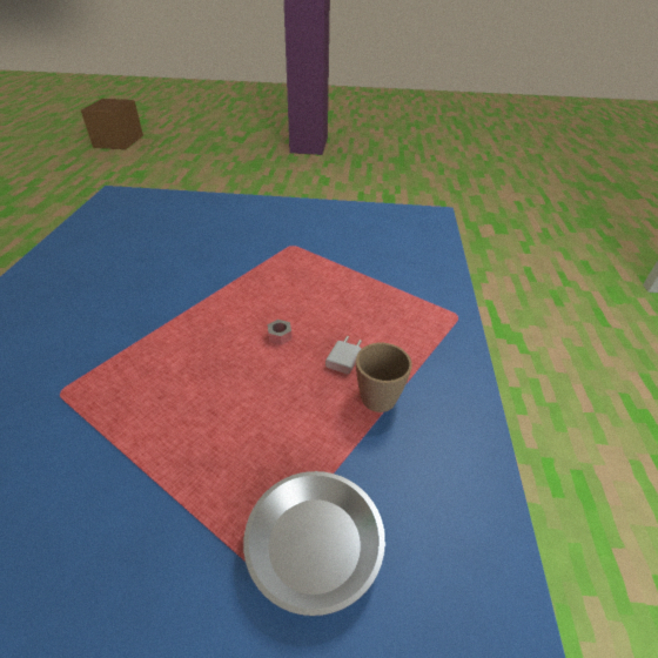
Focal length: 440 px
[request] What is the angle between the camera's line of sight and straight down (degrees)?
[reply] Roughly 48 degrees
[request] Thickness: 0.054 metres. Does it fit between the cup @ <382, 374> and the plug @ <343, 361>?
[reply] No
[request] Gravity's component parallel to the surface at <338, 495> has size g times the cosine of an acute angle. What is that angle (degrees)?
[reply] Roughly 42 degrees
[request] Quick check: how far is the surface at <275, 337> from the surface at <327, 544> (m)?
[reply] Roughly 0.284 metres
